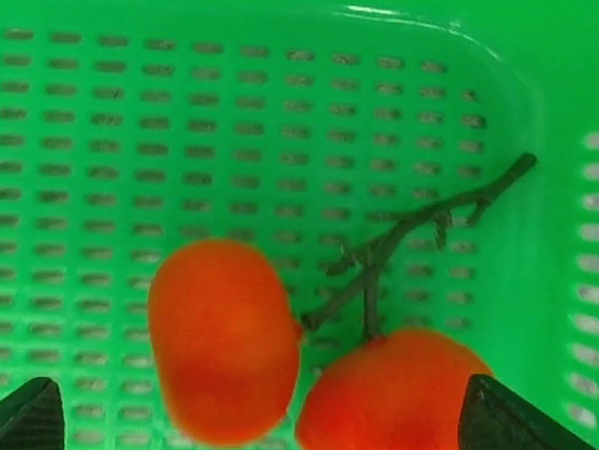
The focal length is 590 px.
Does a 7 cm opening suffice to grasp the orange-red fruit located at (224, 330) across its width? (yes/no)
Yes.
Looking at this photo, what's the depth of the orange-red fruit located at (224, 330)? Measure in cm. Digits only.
11.2
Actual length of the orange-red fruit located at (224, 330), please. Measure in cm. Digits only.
4.1
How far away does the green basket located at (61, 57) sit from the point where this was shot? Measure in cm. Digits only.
14.4
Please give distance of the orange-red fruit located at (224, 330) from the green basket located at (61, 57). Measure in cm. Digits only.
8.0
